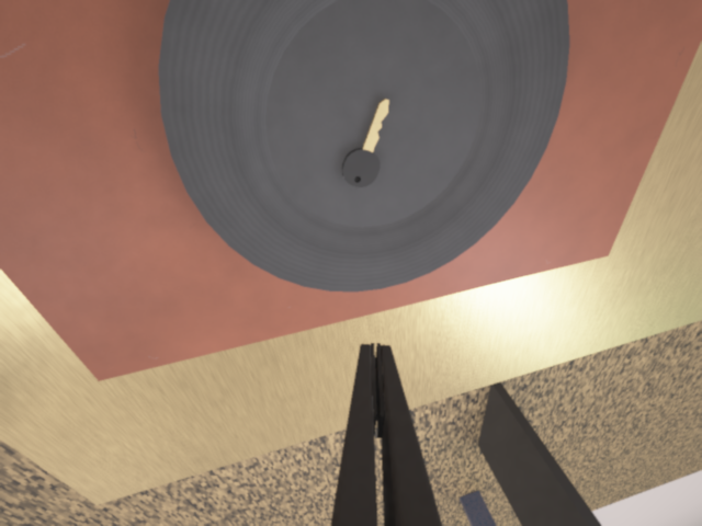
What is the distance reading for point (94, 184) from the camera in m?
0.178

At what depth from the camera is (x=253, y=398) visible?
306 mm

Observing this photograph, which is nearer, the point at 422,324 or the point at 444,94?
the point at 444,94

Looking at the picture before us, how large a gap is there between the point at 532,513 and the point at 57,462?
1865mm

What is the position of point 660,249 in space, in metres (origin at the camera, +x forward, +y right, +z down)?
(0.328, 0.296, -0.013)

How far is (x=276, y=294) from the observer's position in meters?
0.247

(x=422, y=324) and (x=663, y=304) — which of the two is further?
(x=663, y=304)

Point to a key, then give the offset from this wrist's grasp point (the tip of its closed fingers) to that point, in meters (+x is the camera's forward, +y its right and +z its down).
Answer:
(365, 156), offset (0.063, -0.001, -0.097)

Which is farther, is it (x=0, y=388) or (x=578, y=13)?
(x=0, y=388)

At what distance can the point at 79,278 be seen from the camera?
205mm

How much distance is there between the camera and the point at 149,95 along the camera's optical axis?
0.163 metres

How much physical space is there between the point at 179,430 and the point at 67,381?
0.101m

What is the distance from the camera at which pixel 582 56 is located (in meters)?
0.203

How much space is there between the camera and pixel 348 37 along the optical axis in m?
0.166

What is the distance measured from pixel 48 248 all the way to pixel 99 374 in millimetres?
107

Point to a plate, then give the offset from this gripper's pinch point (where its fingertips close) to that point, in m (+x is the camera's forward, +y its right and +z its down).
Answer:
(316, 103), offset (0.044, -0.027, -0.118)

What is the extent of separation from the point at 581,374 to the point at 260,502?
1.777m

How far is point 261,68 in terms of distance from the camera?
0.532 ft

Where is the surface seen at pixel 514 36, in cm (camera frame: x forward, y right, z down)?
(17.8, 8.5, -11.7)
